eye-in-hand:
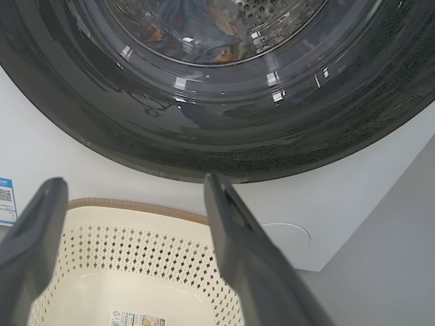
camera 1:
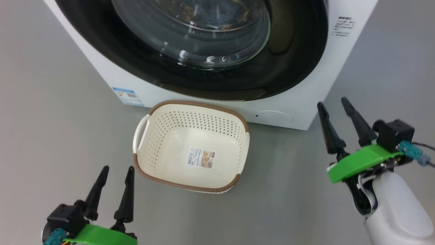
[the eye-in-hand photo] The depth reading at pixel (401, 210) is 88.1 centimeters.
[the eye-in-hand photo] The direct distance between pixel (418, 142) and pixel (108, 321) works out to 46.4 centimeters.
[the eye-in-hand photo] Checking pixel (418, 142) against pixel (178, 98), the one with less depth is pixel (178, 98).
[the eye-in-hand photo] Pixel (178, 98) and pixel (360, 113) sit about 18.5 centimeters from each other.
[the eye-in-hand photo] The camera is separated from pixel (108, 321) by 49.4 centimeters.
